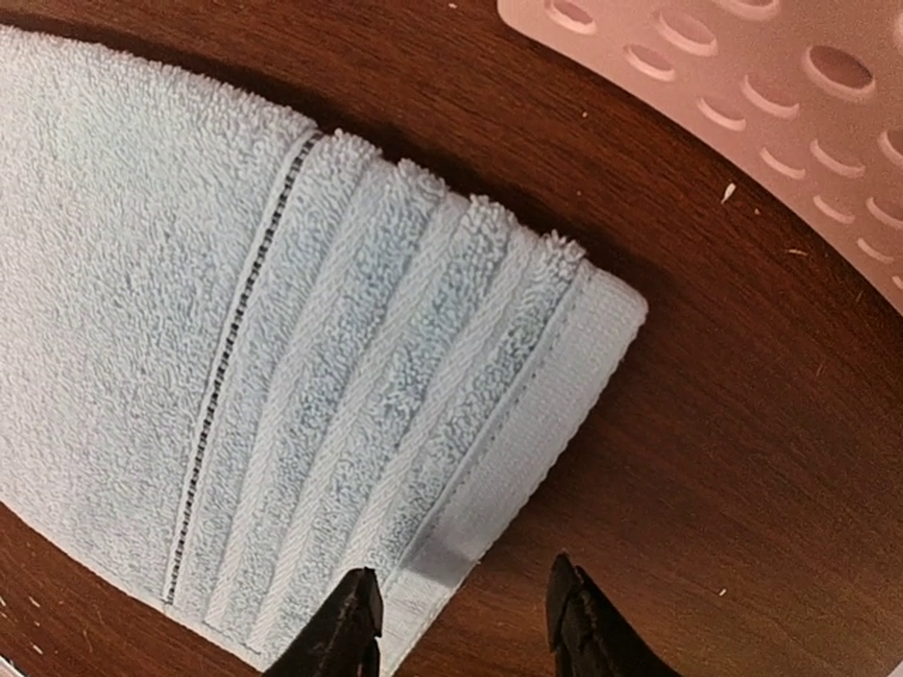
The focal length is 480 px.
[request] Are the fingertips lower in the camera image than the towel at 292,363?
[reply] Yes.
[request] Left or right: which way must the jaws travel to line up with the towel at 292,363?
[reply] Left.
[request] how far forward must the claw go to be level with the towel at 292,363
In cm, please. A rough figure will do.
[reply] Around 2 cm to go.
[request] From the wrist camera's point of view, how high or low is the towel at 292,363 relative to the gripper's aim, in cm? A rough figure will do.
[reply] That's 4 cm up, gripper frame.
